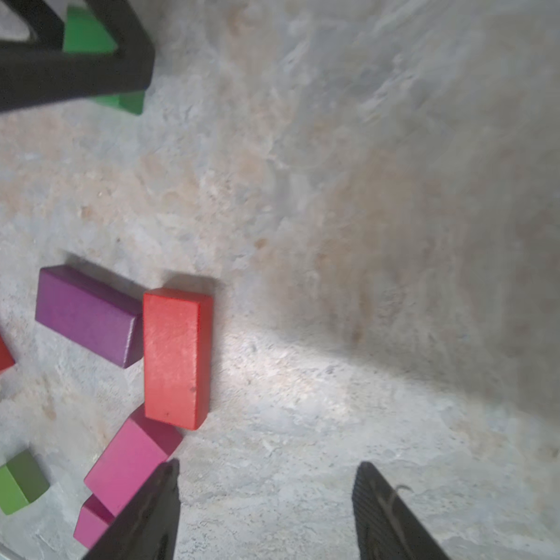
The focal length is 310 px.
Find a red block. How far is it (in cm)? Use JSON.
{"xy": [178, 311], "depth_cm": 14.1}
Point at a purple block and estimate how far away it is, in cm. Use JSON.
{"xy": [85, 310], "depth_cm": 15.6}
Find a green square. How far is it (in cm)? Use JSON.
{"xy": [88, 38], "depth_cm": 12.6}
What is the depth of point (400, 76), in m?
0.113
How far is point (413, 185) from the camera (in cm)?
11.8
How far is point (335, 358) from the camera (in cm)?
13.9
